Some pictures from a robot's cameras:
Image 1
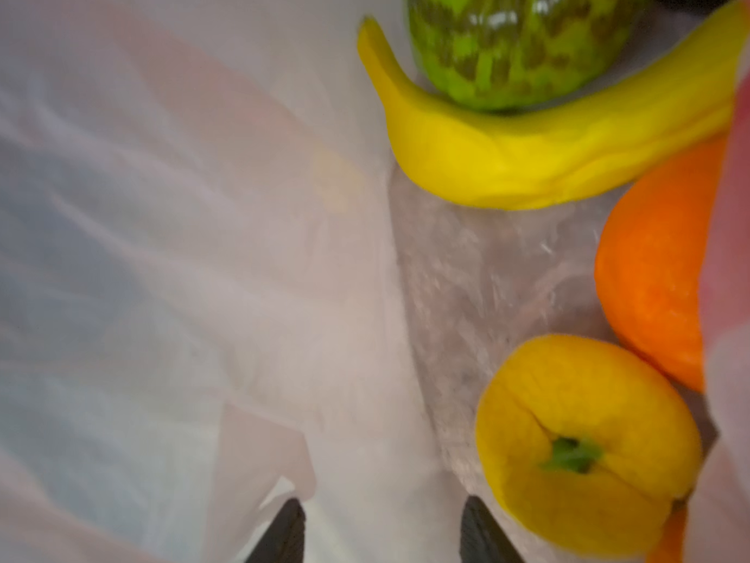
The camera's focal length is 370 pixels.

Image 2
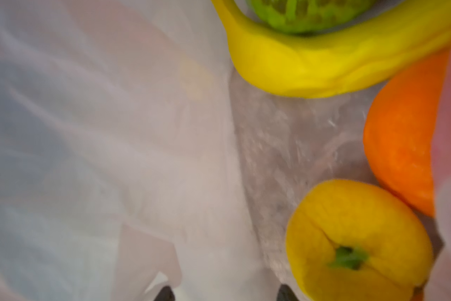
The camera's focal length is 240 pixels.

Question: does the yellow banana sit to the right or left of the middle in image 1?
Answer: right

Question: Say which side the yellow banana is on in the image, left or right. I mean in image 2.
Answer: right

